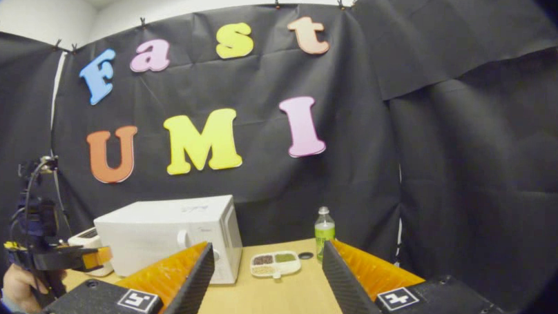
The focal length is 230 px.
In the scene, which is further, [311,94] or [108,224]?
[311,94]

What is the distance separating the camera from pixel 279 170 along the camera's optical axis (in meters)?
0.930

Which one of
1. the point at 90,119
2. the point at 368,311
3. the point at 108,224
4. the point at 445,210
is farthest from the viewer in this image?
the point at 90,119

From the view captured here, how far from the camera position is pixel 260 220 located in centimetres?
91.4

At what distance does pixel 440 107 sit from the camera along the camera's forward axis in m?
0.665

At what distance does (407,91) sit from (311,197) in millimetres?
694

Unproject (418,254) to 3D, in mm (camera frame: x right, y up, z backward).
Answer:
(689, -524, -810)

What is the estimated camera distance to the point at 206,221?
19.62 inches

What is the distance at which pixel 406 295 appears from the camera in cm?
7.0

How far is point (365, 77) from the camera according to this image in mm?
978

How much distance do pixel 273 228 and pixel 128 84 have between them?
1.054m

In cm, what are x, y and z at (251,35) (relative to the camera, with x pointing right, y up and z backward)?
(-12.5, 70.3, -96.2)

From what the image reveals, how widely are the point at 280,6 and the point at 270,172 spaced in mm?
1053

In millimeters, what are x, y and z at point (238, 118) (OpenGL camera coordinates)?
(-174, 191, -935)

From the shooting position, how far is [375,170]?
3.157 feet

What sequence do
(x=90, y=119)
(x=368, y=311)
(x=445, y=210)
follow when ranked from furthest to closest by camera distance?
(x=90, y=119) > (x=445, y=210) > (x=368, y=311)

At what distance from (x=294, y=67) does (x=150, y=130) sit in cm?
74.9

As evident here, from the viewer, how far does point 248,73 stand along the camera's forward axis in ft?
3.140

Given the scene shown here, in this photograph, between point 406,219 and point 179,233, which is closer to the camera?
point 179,233

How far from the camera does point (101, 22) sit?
83.5 cm

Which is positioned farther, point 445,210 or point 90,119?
point 90,119

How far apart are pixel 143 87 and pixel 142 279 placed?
3.540ft

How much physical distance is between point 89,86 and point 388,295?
1.395 metres
